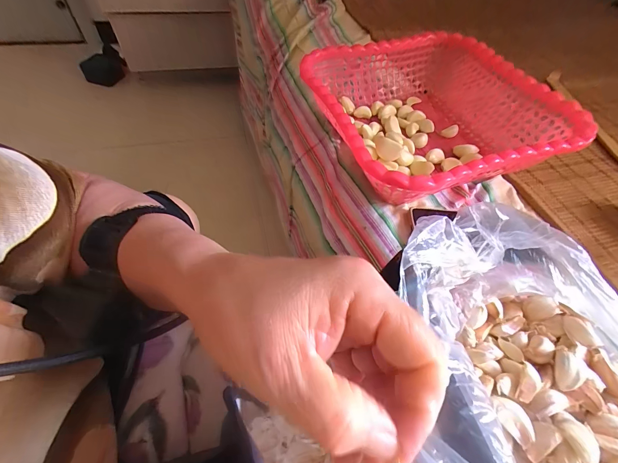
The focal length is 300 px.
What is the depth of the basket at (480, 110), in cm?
43.0
